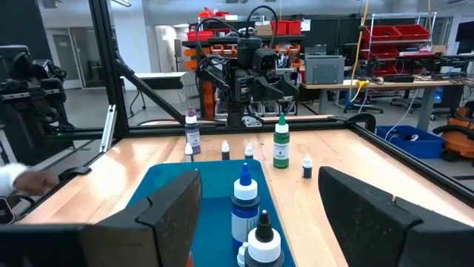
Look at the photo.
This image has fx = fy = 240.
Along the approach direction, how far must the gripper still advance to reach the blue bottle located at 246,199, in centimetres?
13.0

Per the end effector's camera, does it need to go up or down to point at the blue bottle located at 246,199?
down

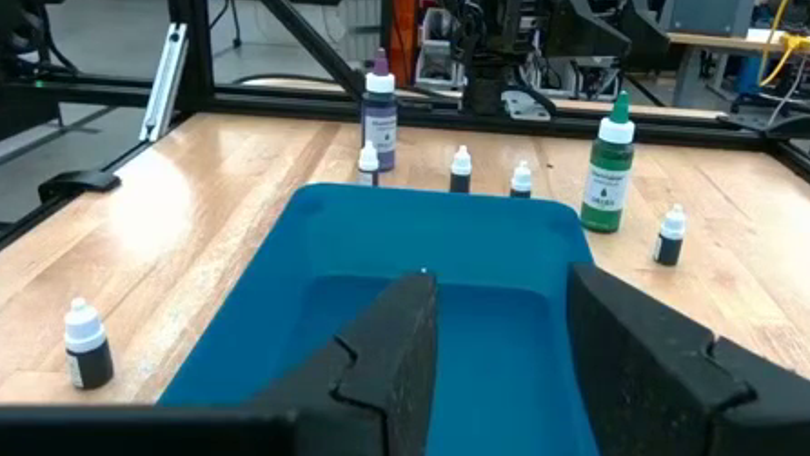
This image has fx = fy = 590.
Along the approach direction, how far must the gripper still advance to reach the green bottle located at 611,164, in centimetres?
37.1

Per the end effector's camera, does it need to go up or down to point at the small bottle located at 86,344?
down

